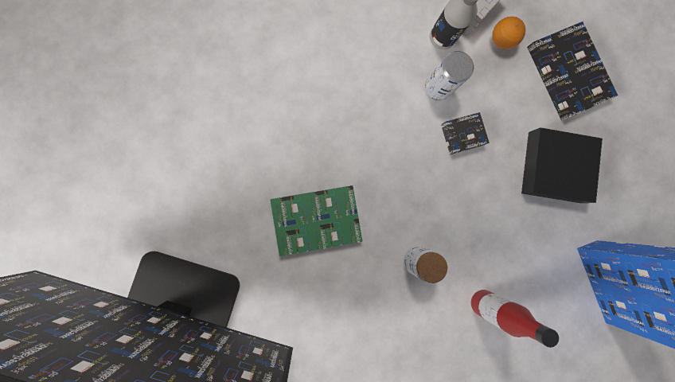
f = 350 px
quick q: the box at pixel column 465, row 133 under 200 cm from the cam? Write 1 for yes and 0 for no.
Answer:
1
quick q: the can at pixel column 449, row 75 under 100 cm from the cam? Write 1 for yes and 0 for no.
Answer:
1
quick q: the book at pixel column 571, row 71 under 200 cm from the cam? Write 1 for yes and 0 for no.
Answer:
1
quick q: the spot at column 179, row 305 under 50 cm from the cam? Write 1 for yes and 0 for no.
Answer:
0
